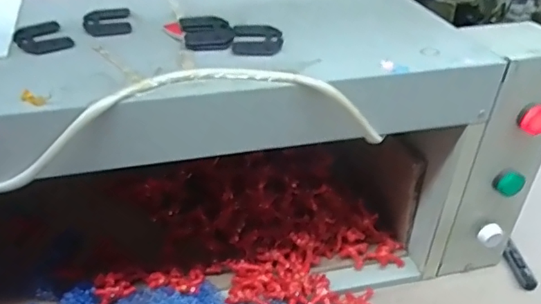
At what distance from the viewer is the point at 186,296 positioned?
539mm

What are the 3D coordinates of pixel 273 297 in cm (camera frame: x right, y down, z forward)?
(0.2, 16.2, 55.9)

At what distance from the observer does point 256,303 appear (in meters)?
0.560

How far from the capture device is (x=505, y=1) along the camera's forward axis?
92.5cm

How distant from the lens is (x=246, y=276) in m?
0.578

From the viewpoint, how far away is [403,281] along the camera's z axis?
61.3cm

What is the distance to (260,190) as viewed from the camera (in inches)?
25.20

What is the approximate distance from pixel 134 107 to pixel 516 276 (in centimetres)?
49.4

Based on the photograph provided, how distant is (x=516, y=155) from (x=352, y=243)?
199mm

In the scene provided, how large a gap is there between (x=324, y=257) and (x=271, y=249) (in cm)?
7.2

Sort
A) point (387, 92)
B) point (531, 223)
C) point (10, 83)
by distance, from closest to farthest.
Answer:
point (10, 83) < point (387, 92) < point (531, 223)

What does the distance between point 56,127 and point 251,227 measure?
290mm

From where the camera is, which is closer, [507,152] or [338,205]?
[507,152]

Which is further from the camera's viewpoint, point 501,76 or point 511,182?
point 511,182

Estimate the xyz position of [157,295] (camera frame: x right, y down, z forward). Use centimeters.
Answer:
(-12.5, 15.8, 54.9)

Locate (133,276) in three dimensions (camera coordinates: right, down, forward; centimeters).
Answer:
(-15.8, 14.3, 57.1)

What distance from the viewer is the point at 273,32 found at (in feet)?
1.667

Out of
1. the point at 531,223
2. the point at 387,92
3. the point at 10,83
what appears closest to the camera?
the point at 10,83

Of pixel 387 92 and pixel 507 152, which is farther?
pixel 507 152

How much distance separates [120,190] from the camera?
646 millimetres

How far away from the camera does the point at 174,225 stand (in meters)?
0.653

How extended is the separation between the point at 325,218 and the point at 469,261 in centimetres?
18.5

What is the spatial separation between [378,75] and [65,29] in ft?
1.011
